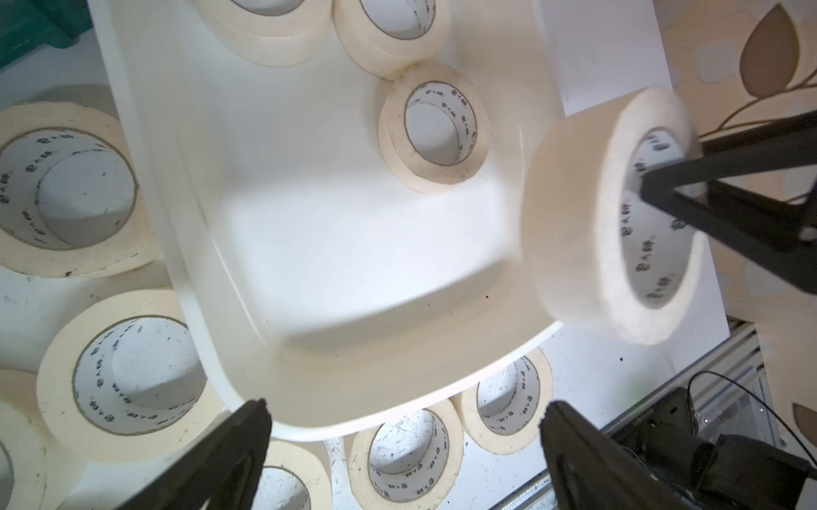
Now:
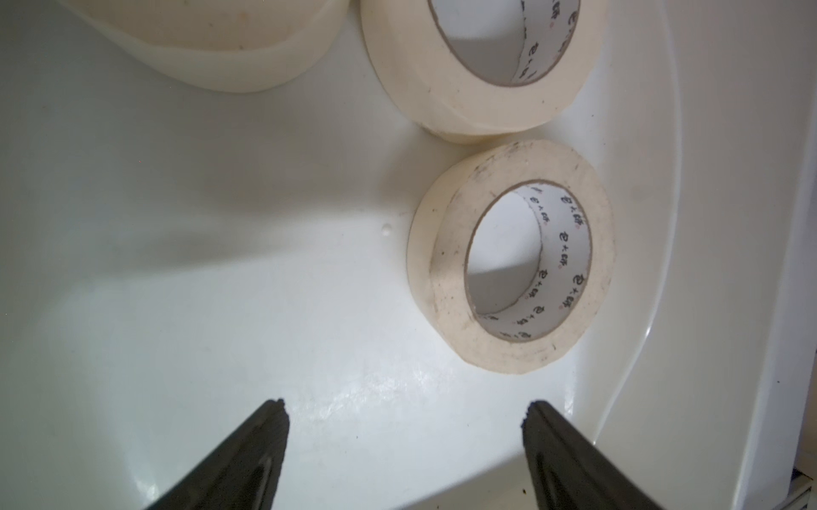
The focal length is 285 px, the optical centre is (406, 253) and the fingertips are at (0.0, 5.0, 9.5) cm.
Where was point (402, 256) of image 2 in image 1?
[377, 147]
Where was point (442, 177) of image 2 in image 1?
[387, 98]
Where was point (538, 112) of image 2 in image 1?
[427, 49]
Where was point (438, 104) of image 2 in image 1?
[376, 51]
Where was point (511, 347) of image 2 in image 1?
[441, 168]
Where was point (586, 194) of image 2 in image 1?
[463, 87]
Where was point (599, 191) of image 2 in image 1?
[470, 85]
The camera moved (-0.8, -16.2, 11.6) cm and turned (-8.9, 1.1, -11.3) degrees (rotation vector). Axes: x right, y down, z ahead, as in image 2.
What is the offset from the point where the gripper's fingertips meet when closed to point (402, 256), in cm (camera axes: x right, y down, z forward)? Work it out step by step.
Same point in image 1: (377, 147)
Lens distortion: small
Without the rotation = (377, 147) rotated by (8.9, -1.1, 11.3) degrees = (397, 89)
Disparity in y = 89 − 256 = -167 px
Pixels from centre = 89 − 253 = -164 px
Depth = (focal length × move down − pixels from centre × move ahead) ÷ disparity = (285 × (-16.2) − (-164) × 11.6) ÷ (-167) = (-4617 − (-1902.4)) ÷ (-167) = -2714.6 ÷ (-167) = 16.3 cm
Right of the camera = (x − centre x) × depth ÷ focal length = (402 − 406) × 16.3 ÷ 285 = -0.2 cm
Down from the camera = (y − centre y) × depth ÷ focal length = (256 − 253) × 16.3 ÷ 285 = 0.2 cm
From the fingertips = (right, down, depth) − fingertips = (-0.2, 0.2, 16.3) − (0.0, 5.0, 9.5) = (-0.2, -4.8, 6.8) cm
Would the fingertips close on that exact spot? no
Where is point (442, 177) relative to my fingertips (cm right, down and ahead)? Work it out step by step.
Same point in image 1: (387, 98)
Lens distortion: small, but non-square pixels can throw off triangulation
Depth ≈ 15.4 cm
Right of the camera ≈ 1.9 cm
Down from the camera ≈ -3.9 cm
From the fingertips = (right, down, depth) − fingertips = (1.9, -3.9, 15.4) − (0.0, 5.0, 9.5) = (1.9, -8.9, 5.9) cm
Would the fingertips close on that exact spot? no
